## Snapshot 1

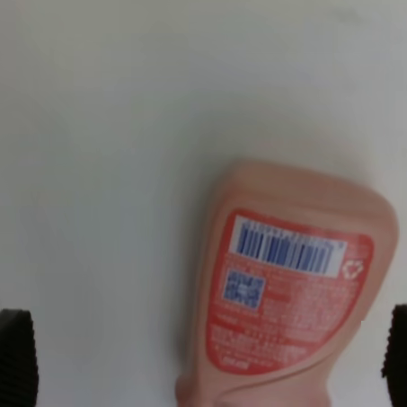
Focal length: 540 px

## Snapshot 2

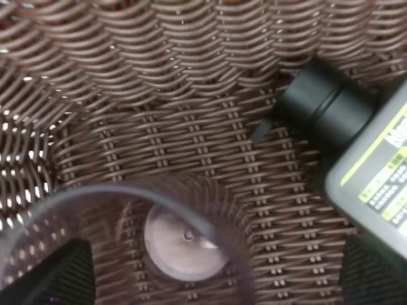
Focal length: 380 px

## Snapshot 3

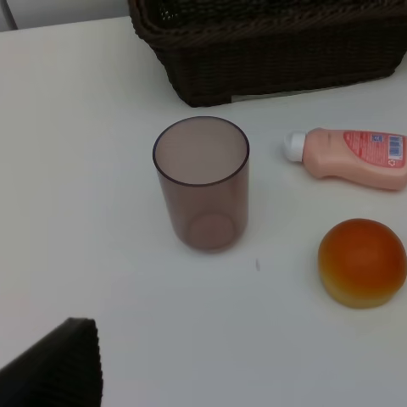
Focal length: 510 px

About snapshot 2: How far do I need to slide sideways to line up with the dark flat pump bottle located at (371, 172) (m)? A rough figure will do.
Right 0.06 m

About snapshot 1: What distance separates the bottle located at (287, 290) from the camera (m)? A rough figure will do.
About 0.16 m

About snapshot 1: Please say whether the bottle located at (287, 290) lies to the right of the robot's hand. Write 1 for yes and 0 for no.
1

